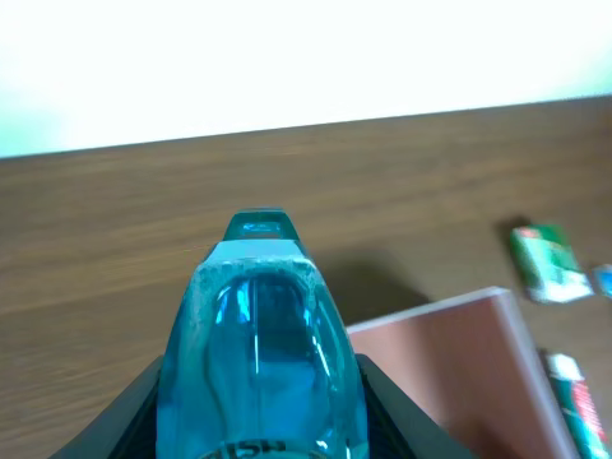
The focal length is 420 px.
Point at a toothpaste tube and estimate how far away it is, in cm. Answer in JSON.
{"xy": [569, 386], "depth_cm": 43.5}
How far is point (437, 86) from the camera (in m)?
0.494
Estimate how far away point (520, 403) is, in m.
0.363
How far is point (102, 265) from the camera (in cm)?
38.6
